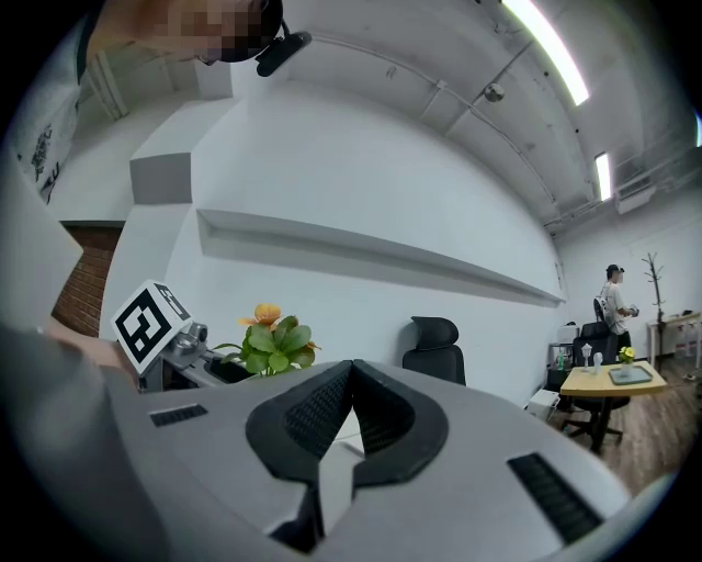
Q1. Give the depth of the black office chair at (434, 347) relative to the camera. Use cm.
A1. 76.5

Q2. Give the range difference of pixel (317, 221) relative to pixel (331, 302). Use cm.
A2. -9.8

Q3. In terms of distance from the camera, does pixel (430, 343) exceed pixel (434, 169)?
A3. no

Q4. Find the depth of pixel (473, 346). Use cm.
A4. 98.3

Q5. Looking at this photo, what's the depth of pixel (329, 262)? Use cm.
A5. 78.9

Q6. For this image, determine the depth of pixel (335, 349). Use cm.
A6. 70.9

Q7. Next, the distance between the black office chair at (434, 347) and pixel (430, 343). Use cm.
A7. 6.0

